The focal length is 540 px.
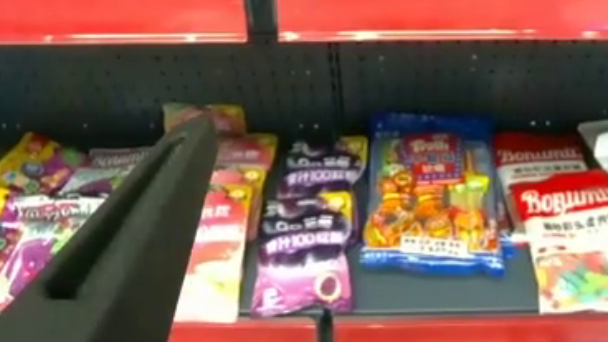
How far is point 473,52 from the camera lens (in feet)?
2.195

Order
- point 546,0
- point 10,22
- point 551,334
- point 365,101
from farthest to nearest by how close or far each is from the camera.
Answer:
point 365,101 → point 551,334 → point 10,22 → point 546,0

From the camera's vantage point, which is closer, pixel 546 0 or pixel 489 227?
pixel 546 0

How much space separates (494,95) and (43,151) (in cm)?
61.9

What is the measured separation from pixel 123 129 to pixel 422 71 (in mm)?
426

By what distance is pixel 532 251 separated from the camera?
59.3cm

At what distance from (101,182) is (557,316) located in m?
0.583

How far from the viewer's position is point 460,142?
68.8 cm

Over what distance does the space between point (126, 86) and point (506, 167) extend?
0.512 m

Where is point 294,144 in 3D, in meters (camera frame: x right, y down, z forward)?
(-0.010, -0.035, 0.749)

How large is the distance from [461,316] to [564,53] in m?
0.359

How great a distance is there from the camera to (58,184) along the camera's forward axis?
76.4cm

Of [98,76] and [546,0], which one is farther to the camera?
[98,76]

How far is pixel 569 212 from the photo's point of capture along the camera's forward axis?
23.34 inches

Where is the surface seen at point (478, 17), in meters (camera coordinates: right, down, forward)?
(0.093, -0.082, 0.280)

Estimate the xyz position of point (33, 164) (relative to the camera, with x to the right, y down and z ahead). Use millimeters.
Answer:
(-354, -9, 791)

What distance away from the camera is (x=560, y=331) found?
0.563 meters

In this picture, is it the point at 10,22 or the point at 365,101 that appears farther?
the point at 365,101

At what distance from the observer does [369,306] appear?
1.946ft

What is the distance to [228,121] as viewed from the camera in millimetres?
779

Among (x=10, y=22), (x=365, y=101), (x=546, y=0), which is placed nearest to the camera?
(x=546, y=0)

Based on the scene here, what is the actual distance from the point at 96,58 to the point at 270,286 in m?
0.376

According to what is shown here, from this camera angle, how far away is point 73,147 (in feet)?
2.674
